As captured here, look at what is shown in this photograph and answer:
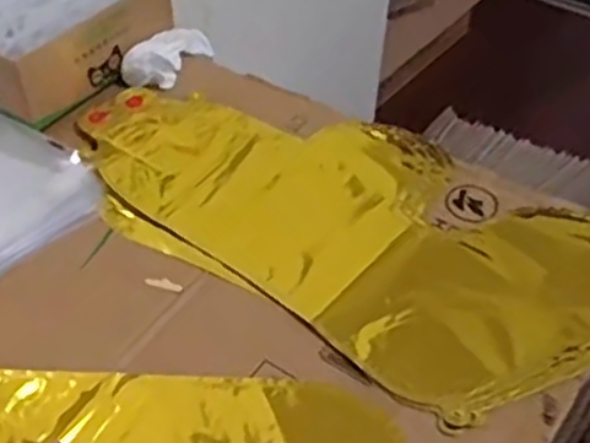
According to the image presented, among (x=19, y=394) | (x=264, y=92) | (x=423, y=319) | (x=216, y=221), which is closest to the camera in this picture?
(x=19, y=394)

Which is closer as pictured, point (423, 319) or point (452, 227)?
point (423, 319)

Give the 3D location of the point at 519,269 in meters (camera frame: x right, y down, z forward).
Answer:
(0.152, 0.034, 0.580)

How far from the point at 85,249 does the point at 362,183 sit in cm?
21.7

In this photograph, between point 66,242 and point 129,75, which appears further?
point 129,75

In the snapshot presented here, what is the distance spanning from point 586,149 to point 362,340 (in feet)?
6.75

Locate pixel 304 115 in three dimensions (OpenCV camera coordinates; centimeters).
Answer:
(0.7, -8.8, 69.8)

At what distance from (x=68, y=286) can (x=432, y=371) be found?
0.852ft

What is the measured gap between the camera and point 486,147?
105.5cm

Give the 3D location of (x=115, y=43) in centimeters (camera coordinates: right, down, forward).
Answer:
(-15.7, -15.5, 70.7)

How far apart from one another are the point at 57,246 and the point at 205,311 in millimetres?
131

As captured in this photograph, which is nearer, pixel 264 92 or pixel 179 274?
pixel 179 274

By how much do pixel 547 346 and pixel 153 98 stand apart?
0.38 m

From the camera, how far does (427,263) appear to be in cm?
58.0

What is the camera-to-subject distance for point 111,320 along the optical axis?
21.80 inches

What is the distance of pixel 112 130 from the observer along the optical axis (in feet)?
2.21

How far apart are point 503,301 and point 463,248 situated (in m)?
0.05

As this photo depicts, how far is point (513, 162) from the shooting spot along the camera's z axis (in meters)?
1.05

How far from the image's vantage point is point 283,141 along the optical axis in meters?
0.66

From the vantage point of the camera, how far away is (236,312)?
1.818 feet

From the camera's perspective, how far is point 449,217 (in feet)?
2.05

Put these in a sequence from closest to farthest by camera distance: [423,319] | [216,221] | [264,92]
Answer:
[423,319]
[216,221]
[264,92]

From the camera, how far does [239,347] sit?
535 millimetres
